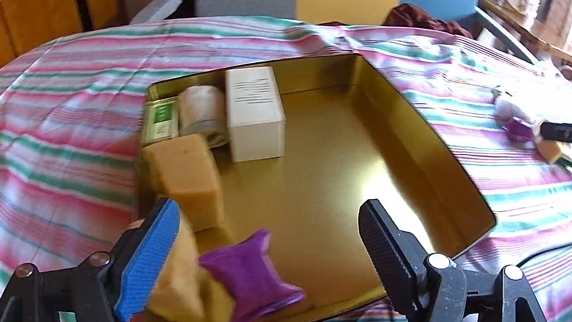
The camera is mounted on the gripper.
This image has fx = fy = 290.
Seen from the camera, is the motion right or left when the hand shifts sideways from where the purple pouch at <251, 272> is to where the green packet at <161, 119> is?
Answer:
Left
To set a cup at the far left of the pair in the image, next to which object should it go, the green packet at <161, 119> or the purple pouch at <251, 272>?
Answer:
The green packet
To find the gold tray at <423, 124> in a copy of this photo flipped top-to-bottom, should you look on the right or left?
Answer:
Right
